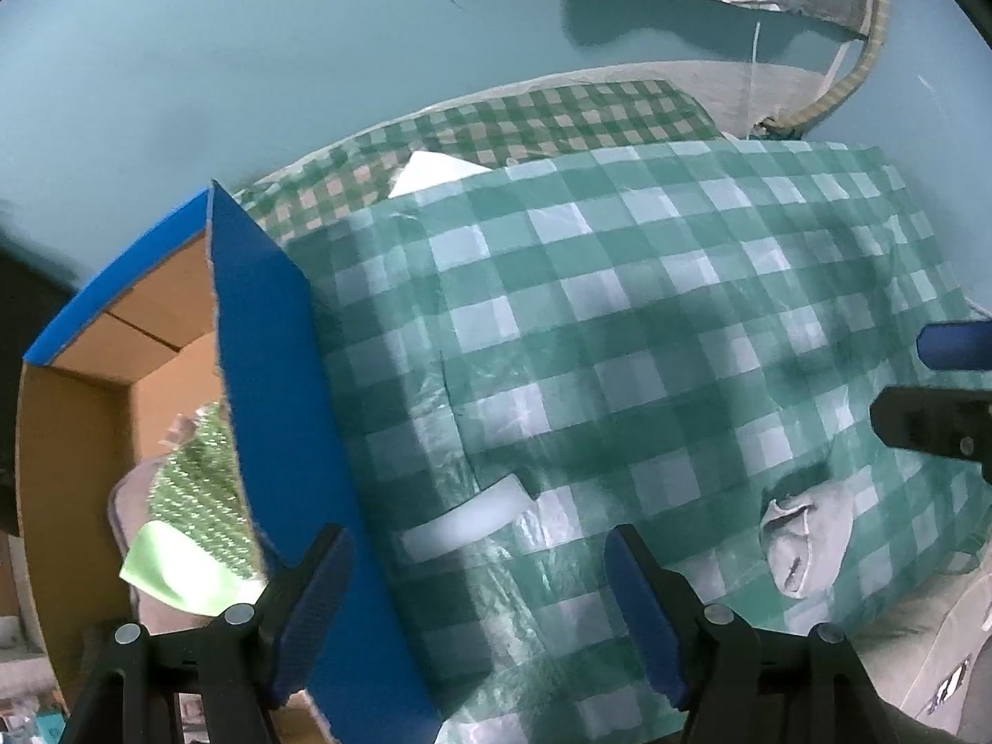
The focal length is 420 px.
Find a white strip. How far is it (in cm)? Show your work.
Location: (467, 520)
Edges: (410, 553), (524, 491)
Span in the image = √((524 - 410)² + (553 - 491)²) = 130 px
True span ≈ 6.7 cm
Distance = focal length × true span / span in the image = 420 × 6.7 / 130 = 21.6 cm
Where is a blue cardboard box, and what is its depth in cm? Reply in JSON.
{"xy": [288, 394], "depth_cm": 18.2}
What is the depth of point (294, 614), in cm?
7.5
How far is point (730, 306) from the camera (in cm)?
22.7
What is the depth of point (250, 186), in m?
0.681
